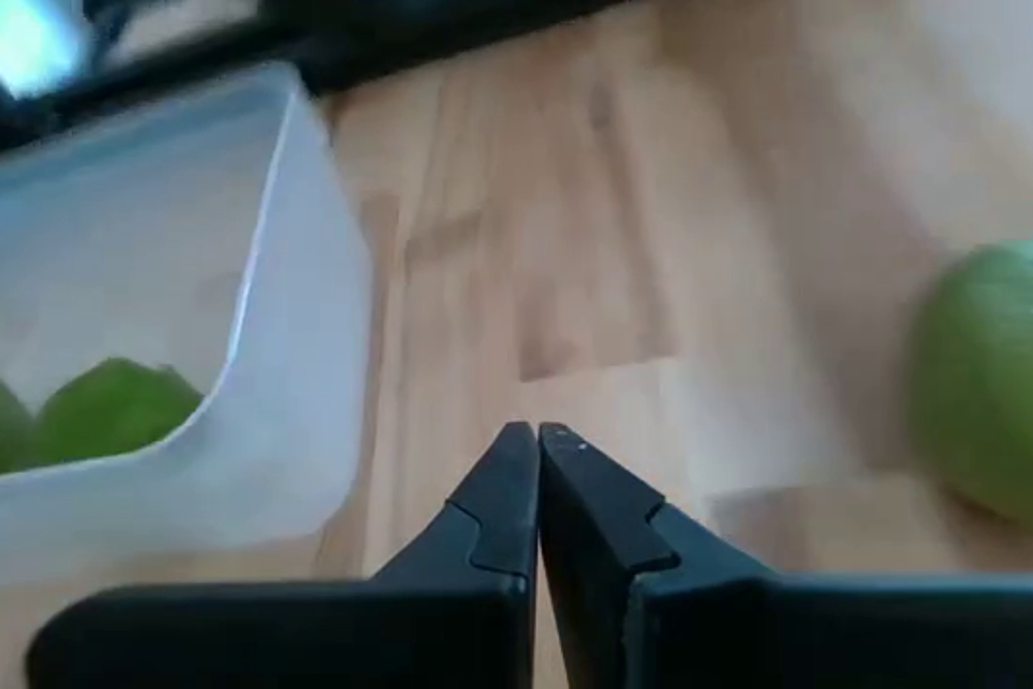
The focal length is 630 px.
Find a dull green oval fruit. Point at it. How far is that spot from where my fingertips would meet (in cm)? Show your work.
Where the fingertips would meet: pixel (546, 448), depth: about 10.9 cm
Dull green oval fruit: pixel (1001, 380), depth: about 10.9 cm
Ahead = object depth - fingertip depth = 10.9 - 10.9 = 0.0 cm
Right of the fingertips: about 8.0 cm
Down from the fingertips: about -1.2 cm
Total distance = sqrt(ahead^2 + right^2 + down^2) = sqrt(0.0^2 + 8.0^2 + (-1.2)^2) = 8.1 cm
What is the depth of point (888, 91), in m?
0.196
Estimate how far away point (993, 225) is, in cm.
16.0
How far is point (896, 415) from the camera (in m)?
0.142
